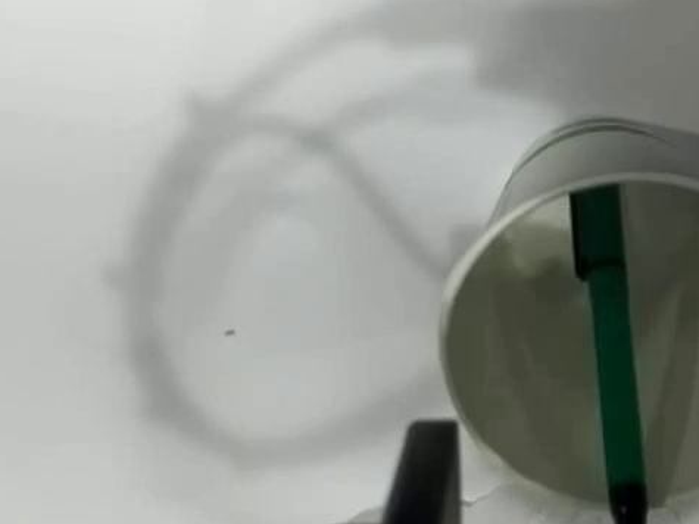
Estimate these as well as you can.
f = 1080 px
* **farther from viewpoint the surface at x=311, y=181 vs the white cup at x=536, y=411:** the surface at x=311, y=181
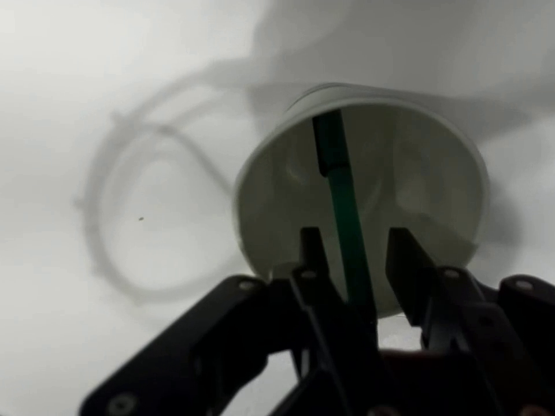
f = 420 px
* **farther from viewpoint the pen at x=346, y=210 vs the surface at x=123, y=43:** the surface at x=123, y=43
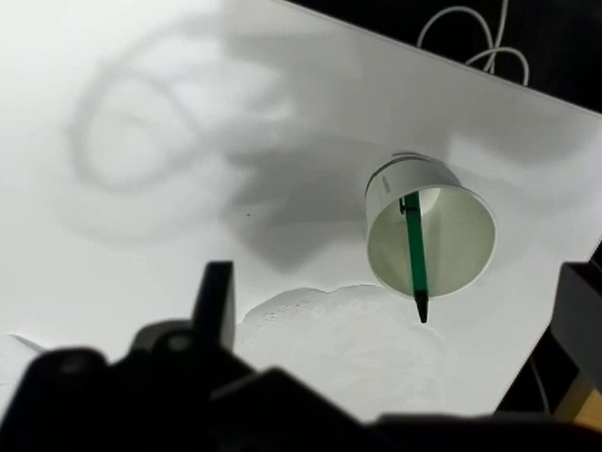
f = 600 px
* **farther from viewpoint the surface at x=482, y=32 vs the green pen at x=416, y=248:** the surface at x=482, y=32
